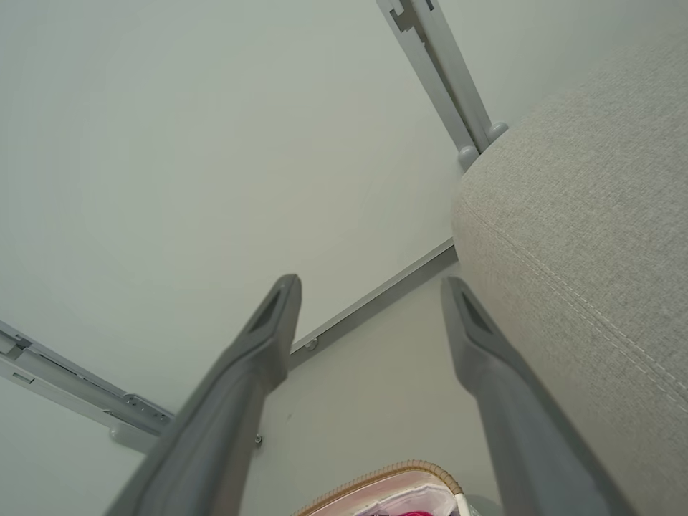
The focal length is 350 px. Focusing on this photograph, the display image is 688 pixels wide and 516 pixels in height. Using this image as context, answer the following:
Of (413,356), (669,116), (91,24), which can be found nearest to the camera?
(669,116)

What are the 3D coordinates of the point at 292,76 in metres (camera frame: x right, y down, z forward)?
(-0.087, -0.305, 0.614)

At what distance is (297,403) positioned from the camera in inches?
33.85

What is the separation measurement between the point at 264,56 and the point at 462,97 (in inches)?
13.90

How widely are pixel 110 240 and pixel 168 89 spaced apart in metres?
0.321

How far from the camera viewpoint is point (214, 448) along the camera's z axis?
0.060 metres

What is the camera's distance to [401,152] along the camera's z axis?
0.689 metres

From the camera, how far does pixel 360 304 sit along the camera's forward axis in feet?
2.792

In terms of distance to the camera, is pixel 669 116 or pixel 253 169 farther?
pixel 253 169

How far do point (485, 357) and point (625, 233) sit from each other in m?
0.213

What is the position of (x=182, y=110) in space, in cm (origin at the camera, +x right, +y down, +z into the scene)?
(-27.5, -25.0, 62.2)

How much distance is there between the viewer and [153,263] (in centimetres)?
74.9

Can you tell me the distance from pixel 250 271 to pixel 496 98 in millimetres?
602

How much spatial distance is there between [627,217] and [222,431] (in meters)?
0.270

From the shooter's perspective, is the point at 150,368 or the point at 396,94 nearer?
the point at 396,94

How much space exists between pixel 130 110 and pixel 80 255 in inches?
12.66

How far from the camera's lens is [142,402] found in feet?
3.037

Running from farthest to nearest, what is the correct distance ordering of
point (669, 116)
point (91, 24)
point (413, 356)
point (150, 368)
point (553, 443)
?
point (150, 368) → point (413, 356) → point (91, 24) → point (669, 116) → point (553, 443)

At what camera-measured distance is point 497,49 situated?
0.621 meters

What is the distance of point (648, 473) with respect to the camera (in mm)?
182

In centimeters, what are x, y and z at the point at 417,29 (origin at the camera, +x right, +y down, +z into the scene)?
(12.3, -38.2, 60.4)

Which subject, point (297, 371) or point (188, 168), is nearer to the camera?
point (188, 168)

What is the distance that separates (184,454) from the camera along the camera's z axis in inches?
2.28
